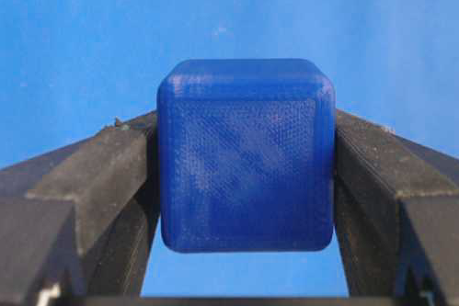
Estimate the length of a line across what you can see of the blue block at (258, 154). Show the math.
Real size ~ 3.7 cm
Edges: (159, 156), (334, 154)
Apparent size = sqrt((334 - 159)**2 + (156 - 154)**2) = 175 px
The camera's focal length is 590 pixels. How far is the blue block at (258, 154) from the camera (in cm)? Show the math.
Distance = focal length * real size / apparent size = 590 * 3.7 / 175 = 12.5 cm
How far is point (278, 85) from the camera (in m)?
0.12
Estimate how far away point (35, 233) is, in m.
0.09
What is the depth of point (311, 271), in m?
0.31
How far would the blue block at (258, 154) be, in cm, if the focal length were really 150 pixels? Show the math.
Distance = focal length * real size / apparent size = 150 * 3.7 / 175 = 3.2 cm
